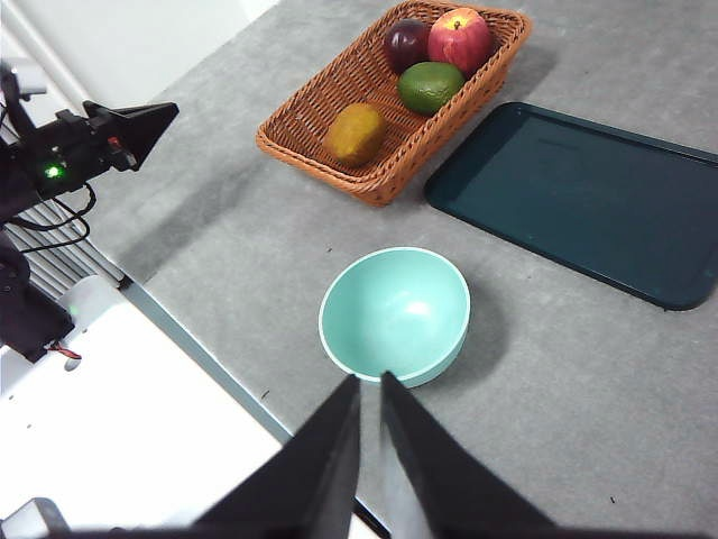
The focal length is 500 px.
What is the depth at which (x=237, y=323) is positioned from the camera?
1.613 ft

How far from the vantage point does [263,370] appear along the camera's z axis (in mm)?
453

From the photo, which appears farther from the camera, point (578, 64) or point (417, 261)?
point (578, 64)

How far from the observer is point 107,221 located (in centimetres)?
64.6

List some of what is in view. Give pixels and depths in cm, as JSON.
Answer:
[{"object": "yellowish fruit", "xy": [356, 134], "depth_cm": 52.3}, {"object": "wicker basket", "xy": [319, 102], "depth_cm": 59.5}, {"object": "bowl", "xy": [394, 314], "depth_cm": 43.1}]

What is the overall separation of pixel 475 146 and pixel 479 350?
0.238m

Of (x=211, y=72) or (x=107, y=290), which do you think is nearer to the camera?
(x=107, y=290)

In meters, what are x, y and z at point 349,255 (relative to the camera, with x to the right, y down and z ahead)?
(-0.019, -0.013, 0.504)

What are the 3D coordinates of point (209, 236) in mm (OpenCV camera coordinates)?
(-181, -36, 578)

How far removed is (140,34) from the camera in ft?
4.412

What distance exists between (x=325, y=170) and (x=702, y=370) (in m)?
0.351

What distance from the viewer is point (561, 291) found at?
419 mm

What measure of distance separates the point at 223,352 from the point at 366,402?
0.502 ft

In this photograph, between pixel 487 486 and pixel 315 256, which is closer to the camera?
pixel 487 486

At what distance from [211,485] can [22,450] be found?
209 mm

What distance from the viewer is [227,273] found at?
0.535 m

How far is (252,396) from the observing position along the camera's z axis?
0.439m

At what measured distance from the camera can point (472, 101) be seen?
0.537 meters
